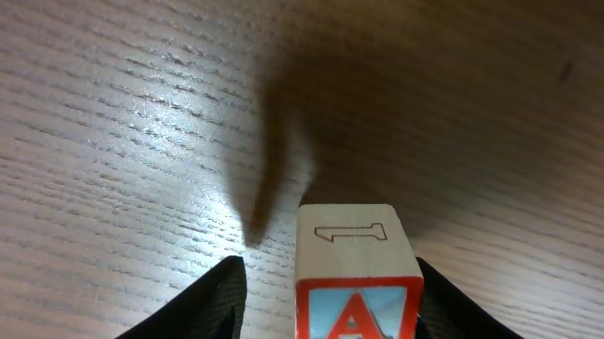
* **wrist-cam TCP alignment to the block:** 9 mm right, 16 mm up
